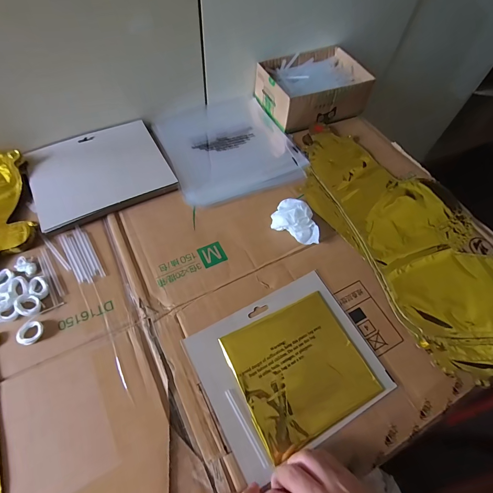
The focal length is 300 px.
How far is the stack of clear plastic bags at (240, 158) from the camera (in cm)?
52.2
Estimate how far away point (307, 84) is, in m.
0.540
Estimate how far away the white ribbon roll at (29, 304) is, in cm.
34.7
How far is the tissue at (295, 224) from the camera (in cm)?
42.5
